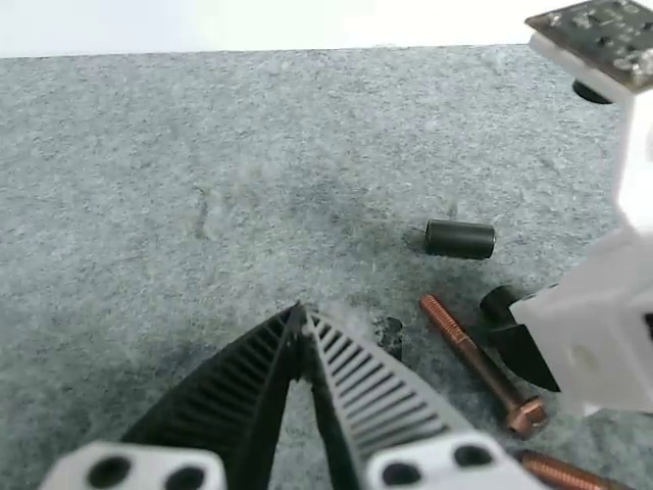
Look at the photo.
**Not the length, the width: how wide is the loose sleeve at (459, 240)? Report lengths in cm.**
That'd be about 1.8 centimeters.

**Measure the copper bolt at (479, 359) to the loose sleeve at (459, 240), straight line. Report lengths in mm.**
Roughly 66 millimeters.

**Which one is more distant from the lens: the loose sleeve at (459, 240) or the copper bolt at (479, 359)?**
The more distant is the loose sleeve.

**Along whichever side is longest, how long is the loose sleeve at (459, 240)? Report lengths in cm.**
3.5 centimeters, roughly.

